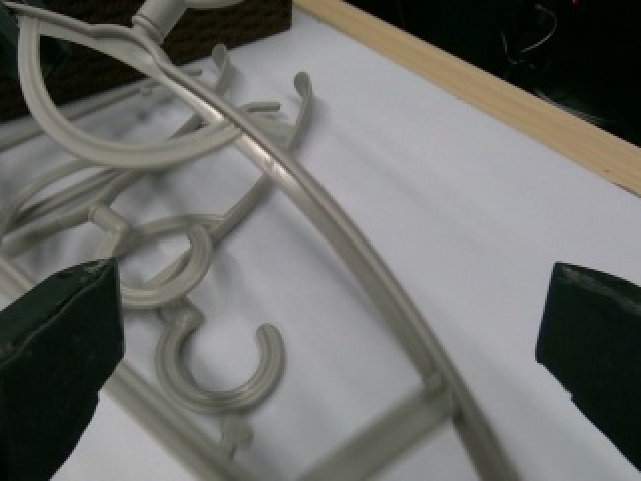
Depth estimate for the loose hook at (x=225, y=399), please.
8.0 inches
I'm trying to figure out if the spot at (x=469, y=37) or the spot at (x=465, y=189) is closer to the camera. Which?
the spot at (x=465, y=189)
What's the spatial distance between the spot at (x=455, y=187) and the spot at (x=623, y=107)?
53.9 inches
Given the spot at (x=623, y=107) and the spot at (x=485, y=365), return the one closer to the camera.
the spot at (x=485, y=365)
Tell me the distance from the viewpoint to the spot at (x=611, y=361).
3.0 inches
